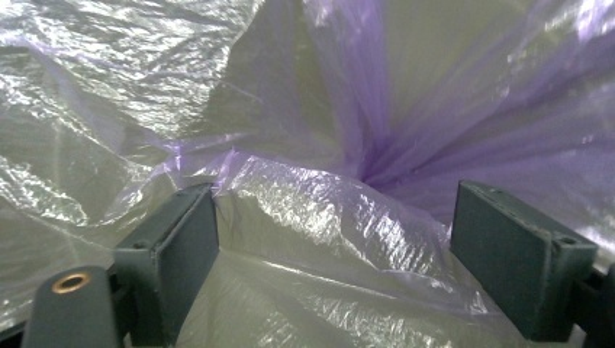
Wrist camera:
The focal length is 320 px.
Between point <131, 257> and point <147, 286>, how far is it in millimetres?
7

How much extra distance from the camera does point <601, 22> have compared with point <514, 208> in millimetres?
29

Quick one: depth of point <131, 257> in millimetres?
61

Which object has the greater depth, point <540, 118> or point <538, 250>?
point <540, 118>

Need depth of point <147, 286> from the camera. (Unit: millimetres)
62

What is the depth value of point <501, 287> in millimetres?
76

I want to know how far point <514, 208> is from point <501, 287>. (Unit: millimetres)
20

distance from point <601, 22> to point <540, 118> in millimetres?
35

